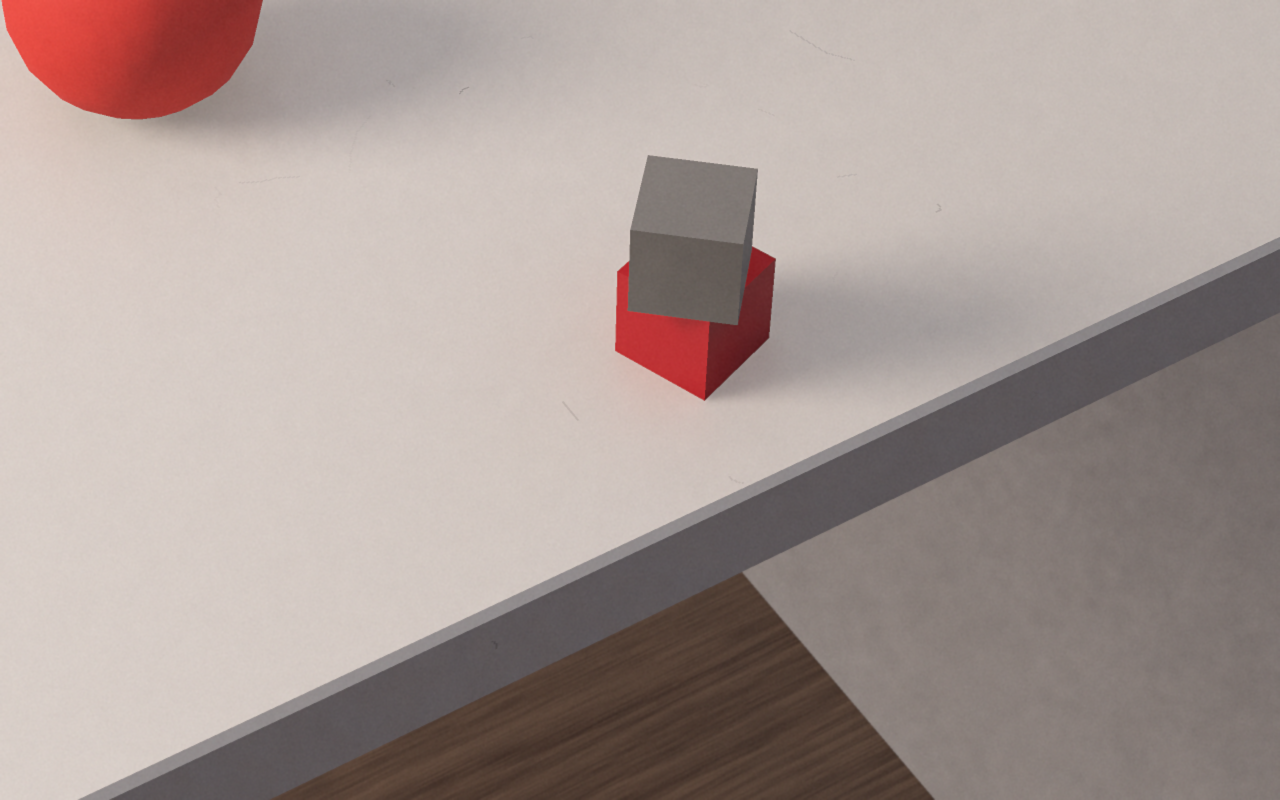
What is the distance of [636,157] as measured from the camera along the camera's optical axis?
2.326 ft

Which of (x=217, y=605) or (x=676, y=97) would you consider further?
(x=676, y=97)

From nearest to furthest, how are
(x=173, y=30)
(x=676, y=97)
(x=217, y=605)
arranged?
(x=217, y=605), (x=173, y=30), (x=676, y=97)

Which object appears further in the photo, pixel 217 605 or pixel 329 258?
pixel 329 258

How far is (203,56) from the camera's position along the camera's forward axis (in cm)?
68.5

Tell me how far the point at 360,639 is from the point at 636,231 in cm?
10.9

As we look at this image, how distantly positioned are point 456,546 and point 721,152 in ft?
0.486

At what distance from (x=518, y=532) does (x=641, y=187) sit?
0.271ft

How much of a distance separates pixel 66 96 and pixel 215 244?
55mm

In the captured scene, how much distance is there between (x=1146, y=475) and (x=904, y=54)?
531mm

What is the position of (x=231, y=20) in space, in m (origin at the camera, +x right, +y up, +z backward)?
(-0.102, 0.094, -0.687)

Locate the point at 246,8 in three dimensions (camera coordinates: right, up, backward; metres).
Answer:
(-0.099, 0.098, -0.692)

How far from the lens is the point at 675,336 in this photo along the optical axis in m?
0.642

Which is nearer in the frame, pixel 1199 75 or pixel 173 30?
pixel 173 30

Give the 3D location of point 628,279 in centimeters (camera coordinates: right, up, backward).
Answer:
(-0.3, 2.8, -64.1)

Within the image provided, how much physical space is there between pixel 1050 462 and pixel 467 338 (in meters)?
0.680

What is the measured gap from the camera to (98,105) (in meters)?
0.691

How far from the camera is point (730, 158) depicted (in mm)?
709

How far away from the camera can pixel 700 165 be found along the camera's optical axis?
0.629 m

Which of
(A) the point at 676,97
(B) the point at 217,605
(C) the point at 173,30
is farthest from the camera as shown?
(A) the point at 676,97

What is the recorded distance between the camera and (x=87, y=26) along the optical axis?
2.206ft

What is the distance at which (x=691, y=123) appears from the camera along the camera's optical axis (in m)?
0.718

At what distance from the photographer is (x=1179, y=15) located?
0.754m
